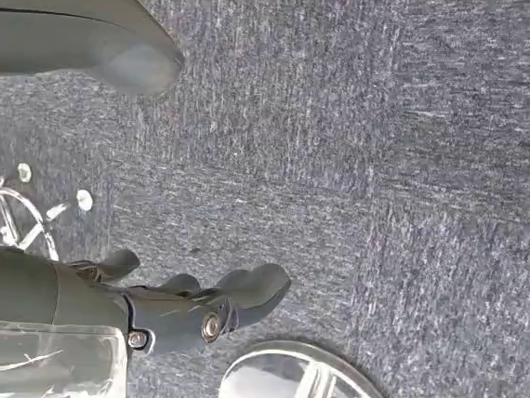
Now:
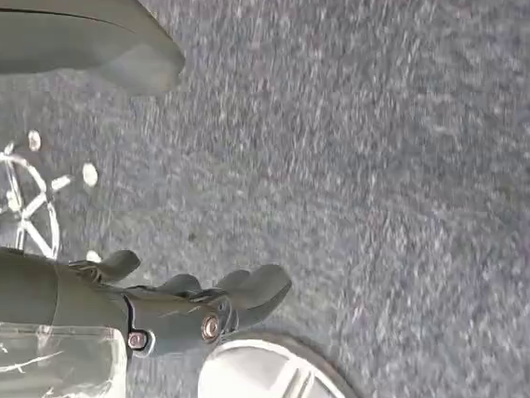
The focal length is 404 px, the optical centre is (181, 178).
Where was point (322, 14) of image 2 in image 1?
[300, 16]
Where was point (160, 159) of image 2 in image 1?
[155, 176]
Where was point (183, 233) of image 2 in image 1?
[186, 249]
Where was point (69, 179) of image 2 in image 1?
[64, 207]
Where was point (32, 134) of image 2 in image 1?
[21, 166]
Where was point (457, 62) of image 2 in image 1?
[438, 48]
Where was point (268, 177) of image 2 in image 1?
[265, 181]
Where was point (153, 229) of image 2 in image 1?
[155, 247]
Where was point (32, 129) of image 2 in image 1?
[21, 161]
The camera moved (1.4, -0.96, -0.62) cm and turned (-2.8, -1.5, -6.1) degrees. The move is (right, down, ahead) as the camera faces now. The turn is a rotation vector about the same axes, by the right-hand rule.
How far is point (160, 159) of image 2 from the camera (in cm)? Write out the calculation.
Same point in image 1: (155, 176)
Lens distortion: small
Without the rotation = (155, 176) rotated by (2.8, 1.5, 6.1) degrees = (167, 154)
Shift in x = 167 − 160 = 7 px, too small to triangulate
Depth ≈ 81.3 cm
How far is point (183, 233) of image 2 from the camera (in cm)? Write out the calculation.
Same point in image 1: (186, 249)
Lens distortion: small
Without the rotation = (186, 249) rotated by (2.8, 1.5, 6.1) degrees = (190, 230)
Shift in x = 190 − 183 = 7 px, too small to triangulate
Depth ≈ 81.3 cm
